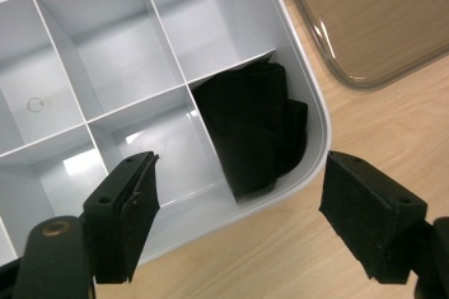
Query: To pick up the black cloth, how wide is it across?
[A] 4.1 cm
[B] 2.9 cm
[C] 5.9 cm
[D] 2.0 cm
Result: C
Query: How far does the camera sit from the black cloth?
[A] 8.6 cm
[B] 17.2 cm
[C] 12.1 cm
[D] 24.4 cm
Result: B
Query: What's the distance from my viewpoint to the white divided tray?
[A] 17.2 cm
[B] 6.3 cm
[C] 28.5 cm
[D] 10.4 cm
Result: A
